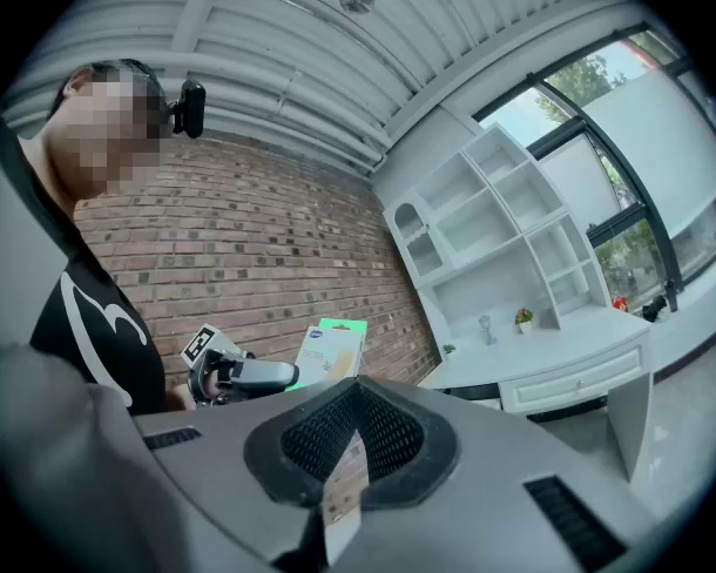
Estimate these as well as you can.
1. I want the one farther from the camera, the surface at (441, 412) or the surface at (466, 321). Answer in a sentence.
The farther one is the surface at (466, 321).
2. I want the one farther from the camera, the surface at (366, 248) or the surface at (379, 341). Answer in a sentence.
The farther one is the surface at (366, 248).
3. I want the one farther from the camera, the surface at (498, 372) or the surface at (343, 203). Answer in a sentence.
The farther one is the surface at (343, 203).
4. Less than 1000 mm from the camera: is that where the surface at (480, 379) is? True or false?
true
